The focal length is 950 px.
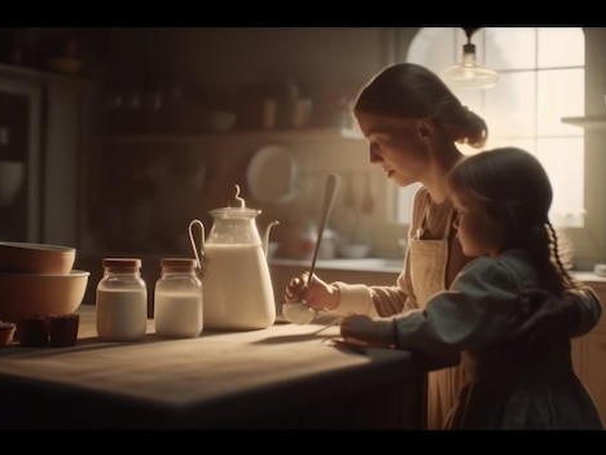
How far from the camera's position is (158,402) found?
106 cm

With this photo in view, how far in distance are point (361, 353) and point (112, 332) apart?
1.42ft

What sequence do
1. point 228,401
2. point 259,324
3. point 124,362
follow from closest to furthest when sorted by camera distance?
point 228,401 < point 124,362 < point 259,324

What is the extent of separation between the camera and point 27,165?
4.70 metres

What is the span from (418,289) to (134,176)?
3.49 metres

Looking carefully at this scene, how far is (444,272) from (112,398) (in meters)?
0.88

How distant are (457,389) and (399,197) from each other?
2509 millimetres

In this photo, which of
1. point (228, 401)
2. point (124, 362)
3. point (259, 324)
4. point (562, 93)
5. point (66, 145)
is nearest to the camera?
point (228, 401)

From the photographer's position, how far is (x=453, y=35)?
14.0 ft

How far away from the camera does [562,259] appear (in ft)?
5.15

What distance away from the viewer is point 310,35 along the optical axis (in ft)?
15.0

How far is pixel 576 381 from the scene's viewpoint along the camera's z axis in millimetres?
1506

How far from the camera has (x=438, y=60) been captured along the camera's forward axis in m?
4.35

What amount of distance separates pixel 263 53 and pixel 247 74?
0.14m

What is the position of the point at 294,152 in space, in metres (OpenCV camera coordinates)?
(-0.04, -0.36, 4.57)

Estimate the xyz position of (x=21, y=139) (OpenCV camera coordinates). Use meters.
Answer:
(-1.37, -0.43, 4.65)

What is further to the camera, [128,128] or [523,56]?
[128,128]

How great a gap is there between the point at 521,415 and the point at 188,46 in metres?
3.99

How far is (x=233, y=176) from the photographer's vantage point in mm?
4747

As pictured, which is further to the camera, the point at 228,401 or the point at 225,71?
the point at 225,71

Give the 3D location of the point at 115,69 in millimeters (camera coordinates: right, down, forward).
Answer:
(-1037, -876, 5276)

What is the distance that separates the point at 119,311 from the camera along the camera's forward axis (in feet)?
5.18

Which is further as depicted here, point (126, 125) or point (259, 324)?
point (126, 125)
